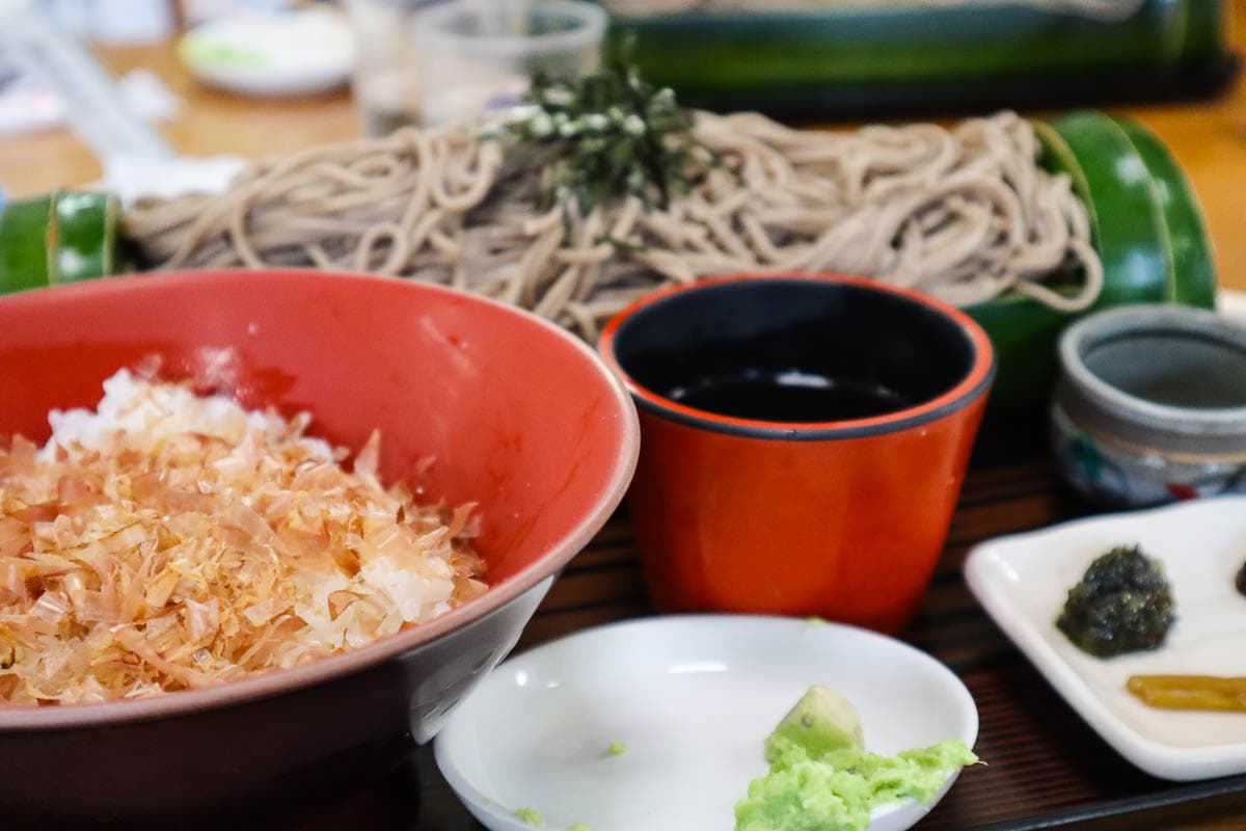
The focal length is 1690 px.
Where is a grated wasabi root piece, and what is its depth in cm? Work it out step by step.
Pixel: (820, 723)
Edges: (766, 739), (859, 716)
Size in pixels = sqrt((859 - 766)^2 + (739 - 716)^2) = 96 px
True size ≈ 1.9 cm
Depth = focal length * true size / size in pixels = 1690 * 1.9 / 96 = 33.4 cm
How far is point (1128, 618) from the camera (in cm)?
37.5
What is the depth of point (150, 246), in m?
0.459
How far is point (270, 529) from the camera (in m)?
0.331
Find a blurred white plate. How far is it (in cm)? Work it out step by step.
Pixel: (272, 52)
Edges: (179, 55), (354, 51)
Size in pixels = sqrt((354 - 179)^2 + (55 - 51)^2) = 175 px
True size ≈ 8.2 cm
Depth = focal length * true size / size in pixels = 1690 * 8.2 / 175 = 79.2 cm
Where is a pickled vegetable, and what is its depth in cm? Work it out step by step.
Pixel: (1119, 606)
Edges: (1070, 639), (1163, 573)
Size in pixels = sqrt((1163 - 1070)^2 + (639 - 573)^2) = 114 px
True size ≈ 2.6 cm
Depth = focal length * true size / size in pixels = 1690 * 2.6 / 114 = 38.5 cm
